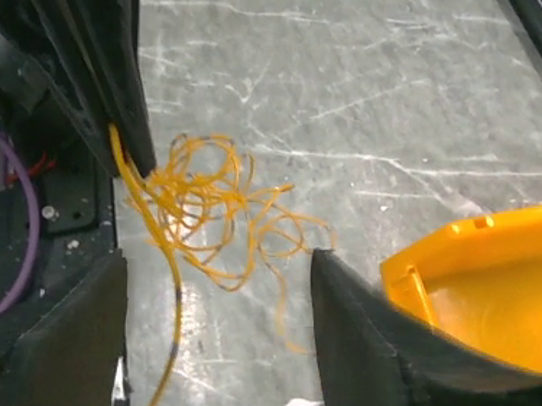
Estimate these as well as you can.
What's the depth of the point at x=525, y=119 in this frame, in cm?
43.9 cm
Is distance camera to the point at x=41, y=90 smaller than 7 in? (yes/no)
no
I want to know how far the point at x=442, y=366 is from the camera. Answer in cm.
7.7 cm
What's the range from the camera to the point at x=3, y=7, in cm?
10.1 cm
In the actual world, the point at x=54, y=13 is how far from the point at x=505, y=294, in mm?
364 mm
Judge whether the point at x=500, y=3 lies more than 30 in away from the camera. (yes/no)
no
